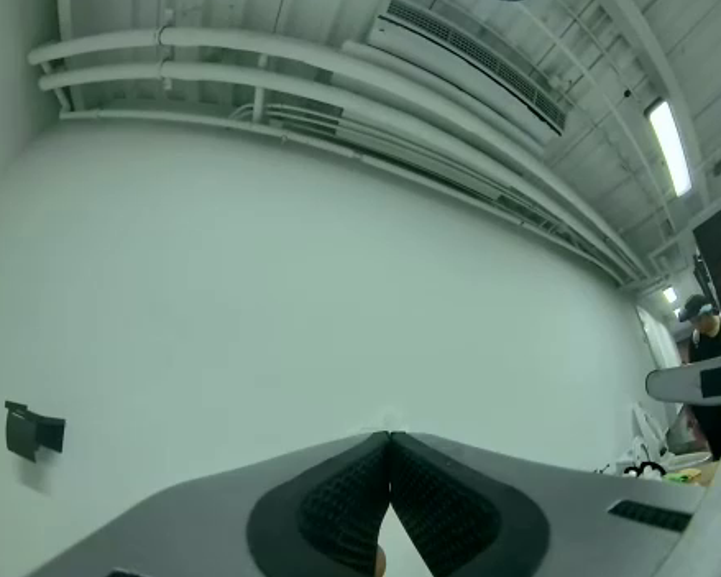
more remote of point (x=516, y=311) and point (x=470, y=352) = point (x=516, y=311)
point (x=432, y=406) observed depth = 0.94 m
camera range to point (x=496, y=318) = 1.35 m
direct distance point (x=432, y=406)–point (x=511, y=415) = 0.52 m
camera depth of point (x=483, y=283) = 1.46 m
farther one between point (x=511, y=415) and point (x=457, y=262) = point (x=457, y=262)
